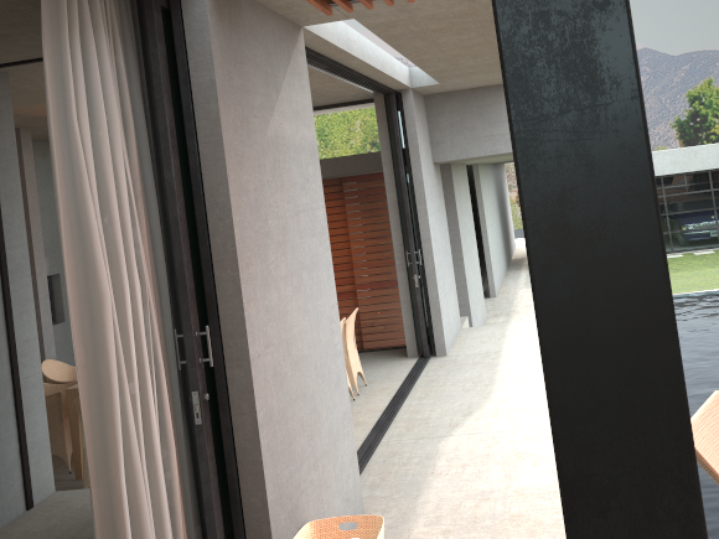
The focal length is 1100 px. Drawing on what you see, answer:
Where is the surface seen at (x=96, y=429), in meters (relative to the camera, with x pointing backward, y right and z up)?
(-4.60, -1.08, -0.65)

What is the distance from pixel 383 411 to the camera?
414 inches

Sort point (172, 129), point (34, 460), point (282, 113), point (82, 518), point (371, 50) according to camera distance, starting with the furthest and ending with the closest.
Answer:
point (371, 50) > point (34, 460) > point (82, 518) > point (282, 113) > point (172, 129)

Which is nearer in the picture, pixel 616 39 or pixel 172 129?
pixel 616 39

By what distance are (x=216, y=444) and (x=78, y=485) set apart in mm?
4318

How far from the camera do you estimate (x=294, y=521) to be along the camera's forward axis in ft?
18.9

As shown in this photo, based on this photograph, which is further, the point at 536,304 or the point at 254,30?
the point at 254,30

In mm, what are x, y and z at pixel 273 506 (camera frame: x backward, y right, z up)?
(-5399, -410, -1112)

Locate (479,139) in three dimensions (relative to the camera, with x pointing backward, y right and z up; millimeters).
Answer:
(-14560, 1600, 1737)

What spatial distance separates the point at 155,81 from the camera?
198 inches

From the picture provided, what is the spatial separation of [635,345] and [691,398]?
9031 millimetres

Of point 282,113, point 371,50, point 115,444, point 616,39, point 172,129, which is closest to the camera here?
point 616,39

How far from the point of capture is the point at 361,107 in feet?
50.3

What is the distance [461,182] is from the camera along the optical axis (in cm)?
1909

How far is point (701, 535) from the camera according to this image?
3.33 ft

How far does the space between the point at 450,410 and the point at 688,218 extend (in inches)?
826

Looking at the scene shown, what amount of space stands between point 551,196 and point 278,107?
5.46 meters

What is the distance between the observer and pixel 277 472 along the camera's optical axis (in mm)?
5524

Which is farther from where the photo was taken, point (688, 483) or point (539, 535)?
point (539, 535)

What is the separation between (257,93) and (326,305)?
1.69 metres

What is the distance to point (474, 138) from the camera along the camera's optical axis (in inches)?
573

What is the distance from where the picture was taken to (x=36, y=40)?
21.2 ft

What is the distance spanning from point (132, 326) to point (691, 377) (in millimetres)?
7002
